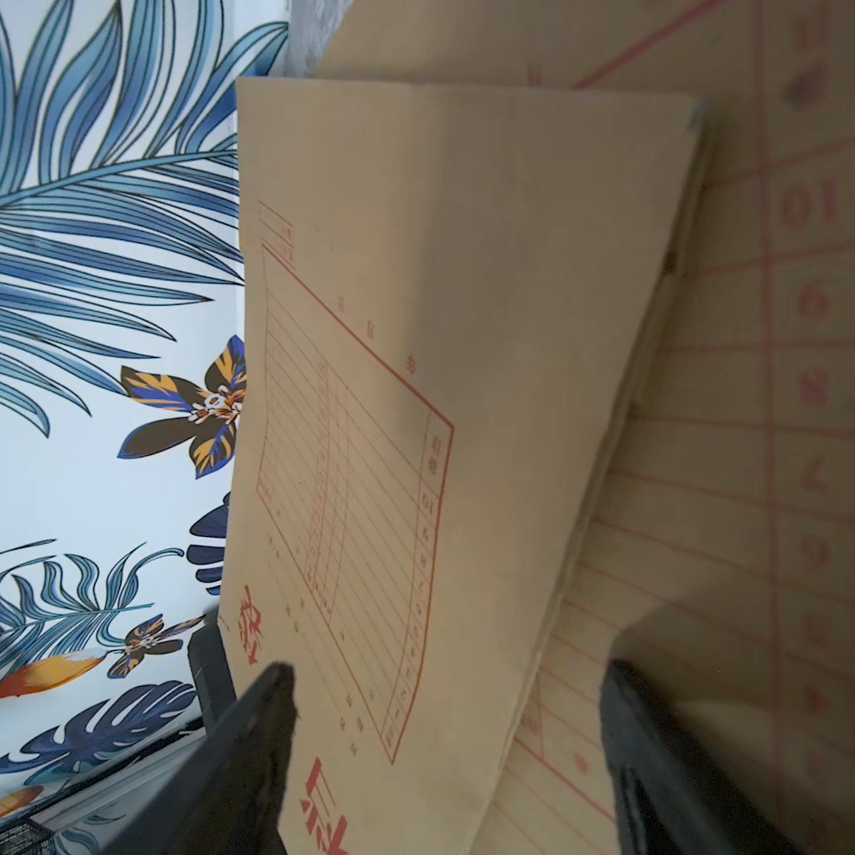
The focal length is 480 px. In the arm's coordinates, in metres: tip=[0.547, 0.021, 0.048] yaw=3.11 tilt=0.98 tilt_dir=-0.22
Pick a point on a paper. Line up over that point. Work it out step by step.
Paper: pixel (459, 221)
Spot straight below the gripper: (535, 643)
Offset right in the picture ≈ -0.030 m
Offset up in the picture ≈ 0.083 m
Picture right, in the arm's axes = (cos(yaw), sin(yaw)) = (cos(3.11), sin(3.11)) = (-1.000, 0.032)
Picture up, in the arm's axes = (-sin(yaw), cos(yaw)) = (-0.032, -1.000)
Move = offset right · picture right + offset up · picture up = -0.030 · (-1.000, 0.032) + 0.083 · (-0.032, -1.000) = (0.027, -0.084) m
Goal = tip + move = (0.547, 0.021) + (0.027, -0.084) = (0.574, -0.063) m
Length of the move = √(0.027² + (-0.084)²) = 0.088 m
Lined up before the move (within 0.02 m)? 0.088 ≥ 0.02, so no
